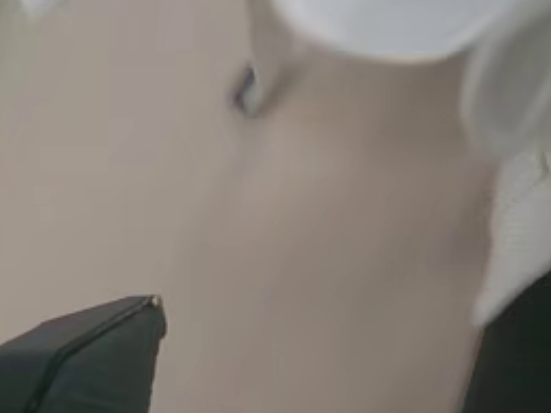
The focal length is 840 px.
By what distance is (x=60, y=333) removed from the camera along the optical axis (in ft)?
0.27

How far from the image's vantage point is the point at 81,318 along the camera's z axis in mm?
90

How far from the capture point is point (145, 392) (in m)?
0.10

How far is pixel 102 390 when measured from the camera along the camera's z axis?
3.21 inches

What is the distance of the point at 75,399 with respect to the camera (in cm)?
7.6

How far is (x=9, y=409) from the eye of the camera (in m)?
0.07
